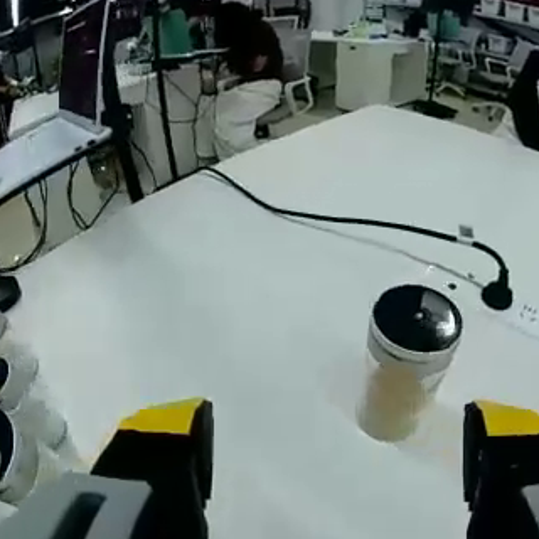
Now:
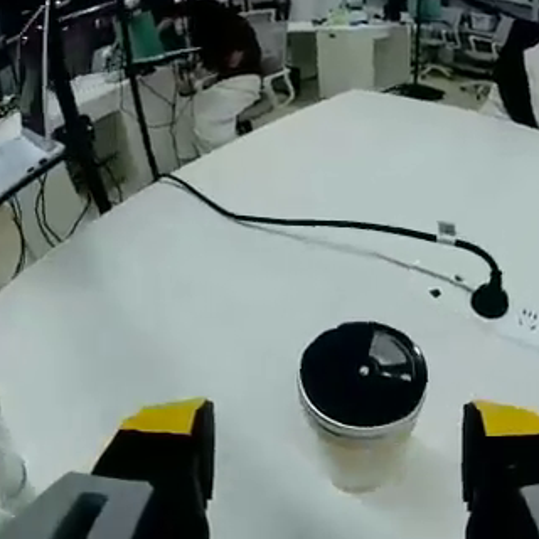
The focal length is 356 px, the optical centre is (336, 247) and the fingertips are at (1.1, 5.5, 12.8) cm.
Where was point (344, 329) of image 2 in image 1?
[395, 290]
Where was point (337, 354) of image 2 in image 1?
[391, 308]
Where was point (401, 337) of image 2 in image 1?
[444, 298]
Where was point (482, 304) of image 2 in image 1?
[491, 297]
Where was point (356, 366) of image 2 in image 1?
[411, 313]
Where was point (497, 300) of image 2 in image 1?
[504, 295]
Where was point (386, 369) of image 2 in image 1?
[440, 313]
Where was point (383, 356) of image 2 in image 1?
[437, 304]
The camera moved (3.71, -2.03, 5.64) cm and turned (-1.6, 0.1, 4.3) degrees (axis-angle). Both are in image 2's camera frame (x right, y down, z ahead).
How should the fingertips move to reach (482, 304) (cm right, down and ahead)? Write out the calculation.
Same point in image 1: (491, 297)
Lens distortion: significant, but it mostly cancels in the depth
With the camera's turn undone = (491, 297) rotated by (1.6, -0.1, -4.3) degrees = (493, 275)
Parallax in y = 275 - 304 = -29 px
Pixels from centre = 275 - 247 = 28 px
Depth = (focal length · move down - pixels from centre · move ahead) / parallax = (356 · (-2.03) - 28 · 5.64) / (-29) = (-722.68 - 157.92) / (-29) = -880.6 / (-29) = 30.4 cm
Right of the camera ≈ 13.4 cm
Down from the camera ≈ 5.2 cm
From the fingertips = (right, down, depth) - fingertips = (13.4, 5.2, 30.4) - (1.1, 5.5, 12.8) = (12.3, -0.3, 17.6) cm
Would the fingertips close on that exact spot? no
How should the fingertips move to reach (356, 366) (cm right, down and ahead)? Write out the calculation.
Same point in image 1: (411, 313)
Lens distortion: small
With the camera's turn undone = (411, 313) rotated by (1.6, -0.1, -4.3) degrees = (414, 297)
Parallax in y = 297 - 366 = -69 px
Pixels from centre = 297 - 247 = 50 px
Depth = (focal length · move down - pixels from centre · move ahead) / parallax = (356 · (-2.03) - 50 · 5.64) / (-69) = (-722.68 - 282) / (-69) = -1004.68 / (-69) = 14.6 cm
Right of the camera ≈ 0.8 cm
Down from the camera ≈ 5.1 cm
From the fingertips = (right, down, depth) - fingertips = (0.8, 5.1, 14.6) - (1.1, 5.5, 12.8) = (-0.3, -0.4, 1.8) cm
Would the fingertips close on that exact spot? no
